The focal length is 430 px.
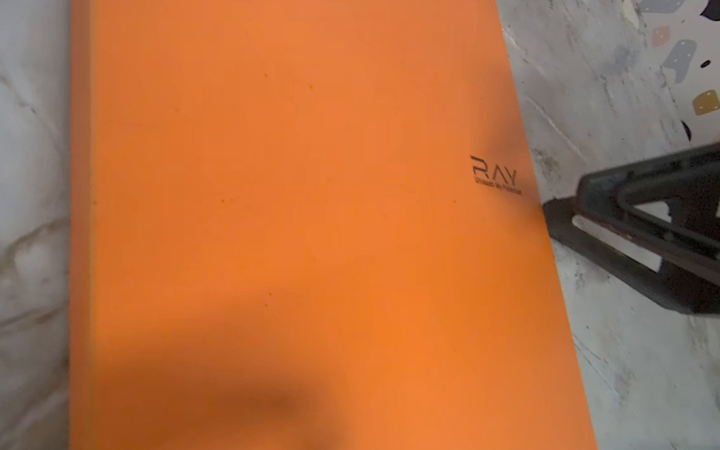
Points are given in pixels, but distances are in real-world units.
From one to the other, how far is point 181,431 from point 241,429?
0.053 ft

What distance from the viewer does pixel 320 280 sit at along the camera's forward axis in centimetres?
12.9

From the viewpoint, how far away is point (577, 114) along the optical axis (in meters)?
0.36

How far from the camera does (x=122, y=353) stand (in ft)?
0.27

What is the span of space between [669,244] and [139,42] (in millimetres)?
201

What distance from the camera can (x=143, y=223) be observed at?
9.5 cm

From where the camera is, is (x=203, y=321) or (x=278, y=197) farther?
(x=278, y=197)

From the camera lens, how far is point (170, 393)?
0.288 ft

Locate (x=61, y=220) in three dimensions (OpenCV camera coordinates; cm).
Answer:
(-7.4, -0.2, 9.3)

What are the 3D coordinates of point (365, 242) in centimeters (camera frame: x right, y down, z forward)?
(0.0, 0.6, 14.8)

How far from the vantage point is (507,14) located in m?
0.33

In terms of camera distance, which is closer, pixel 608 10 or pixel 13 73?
pixel 13 73

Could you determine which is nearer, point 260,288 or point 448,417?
point 260,288

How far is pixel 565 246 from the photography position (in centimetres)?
28.0

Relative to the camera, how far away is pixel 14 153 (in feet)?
0.29

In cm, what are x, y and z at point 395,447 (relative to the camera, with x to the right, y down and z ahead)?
(1.1, 6.5, 13.2)

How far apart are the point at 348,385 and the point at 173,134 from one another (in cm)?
8.4

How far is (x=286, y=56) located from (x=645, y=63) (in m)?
0.46

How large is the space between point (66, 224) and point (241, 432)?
6.6cm

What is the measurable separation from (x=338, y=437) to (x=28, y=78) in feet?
0.41

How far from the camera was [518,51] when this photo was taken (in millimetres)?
320

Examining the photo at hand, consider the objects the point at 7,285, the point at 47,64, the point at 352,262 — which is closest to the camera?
the point at 7,285

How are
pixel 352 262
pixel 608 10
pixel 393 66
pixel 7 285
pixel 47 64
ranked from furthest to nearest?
pixel 608 10 → pixel 393 66 → pixel 352 262 → pixel 47 64 → pixel 7 285
